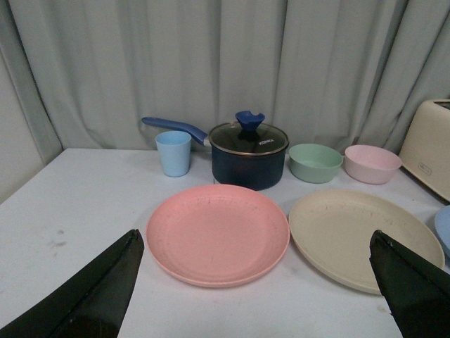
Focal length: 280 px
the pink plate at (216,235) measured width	0.217 m
